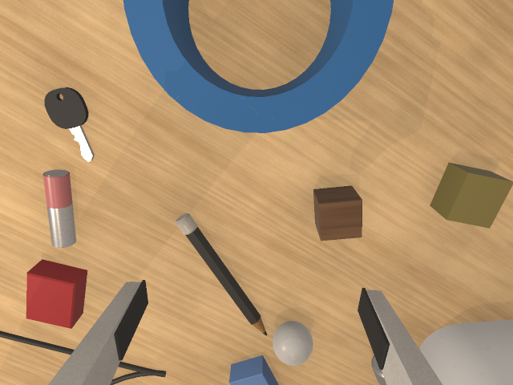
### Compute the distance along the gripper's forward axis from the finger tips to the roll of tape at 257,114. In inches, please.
In the gripper's forward direction, the gap from the tips to the roll of tape at 257,114 measures 1.7 in.

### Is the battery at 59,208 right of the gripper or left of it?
Horizontally, the battery at 59,208 is offset from the gripper to the left.

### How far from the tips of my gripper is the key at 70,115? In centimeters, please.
The key at 70,115 lies roughly 15.2 cm from the fingertips.

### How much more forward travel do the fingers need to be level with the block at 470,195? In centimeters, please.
Along the tool axis, the block at 470,195 sits beyond the tool tip by 6.7 cm.

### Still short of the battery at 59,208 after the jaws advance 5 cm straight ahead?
Yes.

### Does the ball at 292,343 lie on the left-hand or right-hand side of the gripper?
Aligning the TCP with the ball at 292,343 requires a shift to the right.

